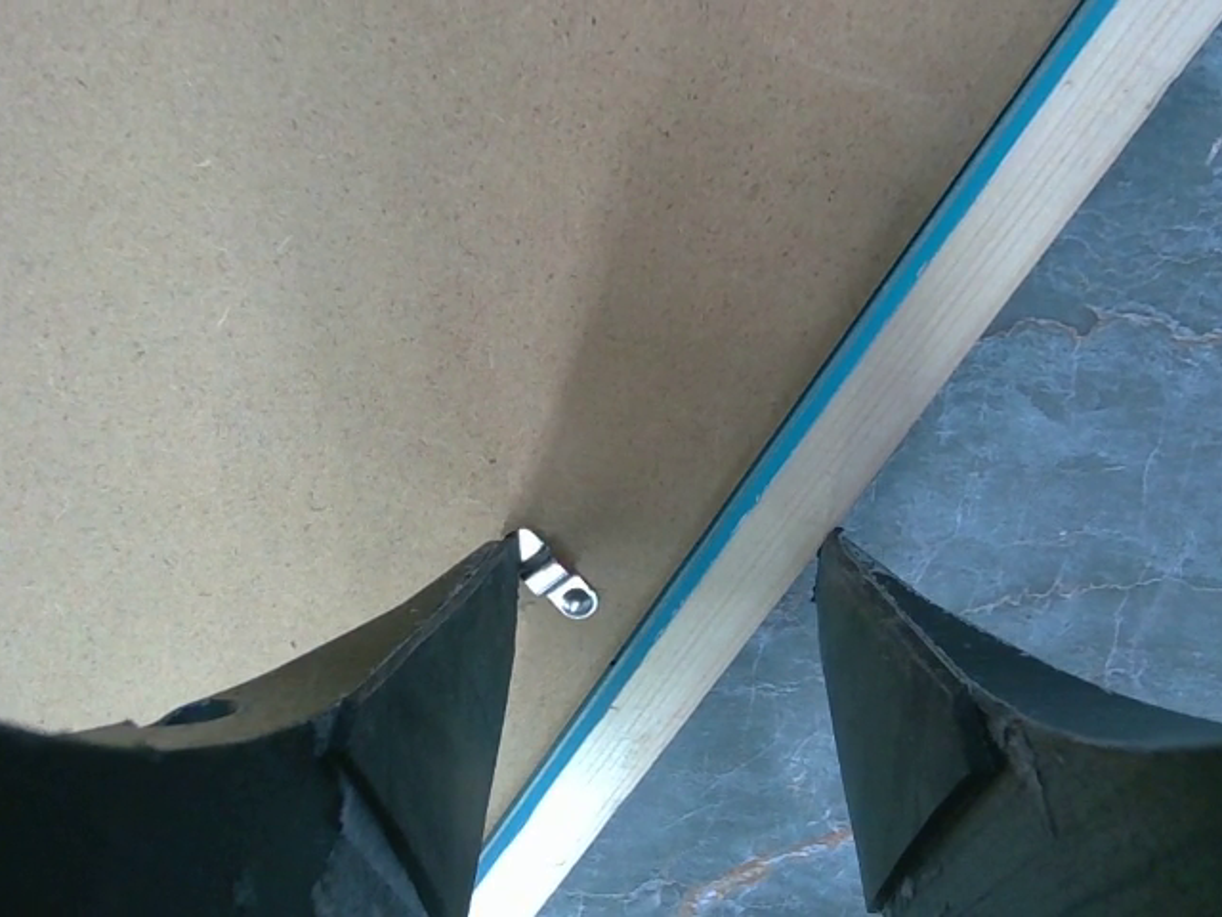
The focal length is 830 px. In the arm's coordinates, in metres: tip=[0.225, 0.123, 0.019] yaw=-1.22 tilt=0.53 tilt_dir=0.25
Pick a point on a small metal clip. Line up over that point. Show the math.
Small metal clip: pixel (550, 581)
Going straight down, the gripper lands at: (663, 534)
Error right in the image ≈ -0.021 m
Error up in the image ≈ -0.009 m
Image right, in the arm's axes = (cos(yaw), sin(yaw)) = (cos(-1.22), sin(-1.22)) = (0.344, -0.939)
Image up, in the arm's axes = (-sin(yaw), cos(yaw)) = (0.939, 0.344)
Move = error right × image right + error up × image up = -0.021 × (0.344, -0.939) + (-0.009) × (0.939, 0.344) = (-0.016, 0.017) m
Target = tip + move = (0.225, 0.123) + (-0.016, 0.017) = (0.209, 0.140) m
Length of the move = √((-0.016)² + 0.017²) = 0.023 m
Lined up to begin with (within 0.02 m)? 0.023 ≥ 0.02, so no
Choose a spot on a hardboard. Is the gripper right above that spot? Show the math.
Hardboard: pixel (365, 281)
Going straight down, the gripper lands at: (663, 534)
Error right in the image ≈ -0.048 m
Error up in the image ≈ 0.049 m
Image right, in the arm's axes = (cos(yaw), sin(yaw)) = (cos(-1.22), sin(-1.22)) = (0.344, -0.939)
Image up, in the arm's axes = (-sin(yaw), cos(yaw)) = (0.939, 0.344)
Move = error right × image right + error up × image up = -0.048 × (0.344, -0.939) + 0.049 × (0.939, 0.344) = (0.029, 0.062) m
Target = tip + move = (0.225, 0.123) + (0.029, 0.062) = (0.254, 0.185) m
Length of the move = √(0.029² + 0.062²) = 0.068 m
Lined up (within 0.02 m)? 0.068 ≥ 0.02, so no
